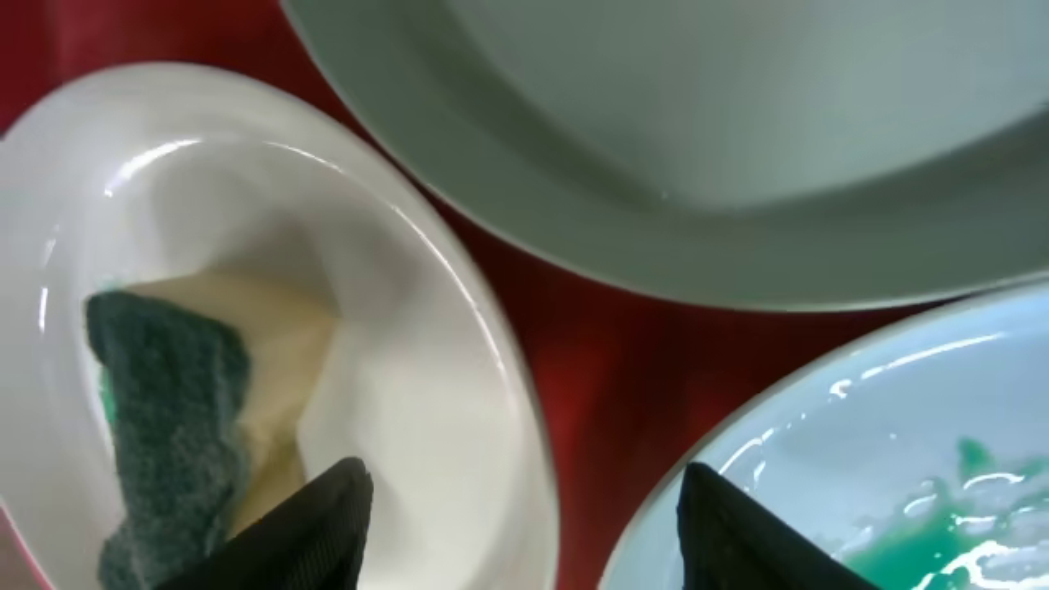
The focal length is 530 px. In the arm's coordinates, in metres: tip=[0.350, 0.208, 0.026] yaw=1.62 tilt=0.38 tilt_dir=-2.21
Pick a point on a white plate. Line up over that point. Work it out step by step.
White plate: at (417, 343)
Spot straight below the gripper: (563, 413)
Offset right in the picture ≈ -0.037 m
Offset up in the picture ≈ 0.015 m
Picture right, in the arm's axes = (cos(yaw), sin(yaw)) = (cos(1.62), sin(1.62)) = (-0.049, 0.999)
Picture up, in the arm's axes = (-sin(yaw), cos(yaw)) = (-0.999, -0.049)
Move = offset right × picture right + offset up × picture up = -0.037 × (-0.049, 0.999) + 0.015 × (-0.999, -0.049) = (-0.013, -0.038) m
New position = tip + move = (0.350, 0.208) + (-0.013, -0.038) = (0.337, 0.170) m
Distance to move = √((-0.013)² + (-0.038)²) = 0.040 m
Already lined up (within 0.02 m)? 0.040 ≥ 0.02, so no
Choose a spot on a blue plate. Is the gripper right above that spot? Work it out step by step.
Blue plate: at (867, 443)
Spot straight below the gripper: (563, 413)
Offset right in the picture ≈ 0.062 m
Offset up in the picture ≈ 0.003 m
Picture right, in the arm's axes = (cos(yaw), sin(yaw)) = (cos(1.62), sin(1.62)) = (-0.049, 0.999)
Picture up, in the arm's axes = (-sin(yaw), cos(yaw)) = (-0.999, -0.049)
Move = offset right × picture right + offset up × picture up = 0.062 × (-0.049, 0.999) + 0.003 × (-0.999, -0.049) = (-0.006, 0.062) m
New position = tip + move = (0.350, 0.208) + (-0.006, 0.062) = (0.344, 0.270) m
Distance to move = √((-0.006)² + 0.062²) = 0.062 m
Lined up (within 0.02 m)? 0.062 ≥ 0.02, so no
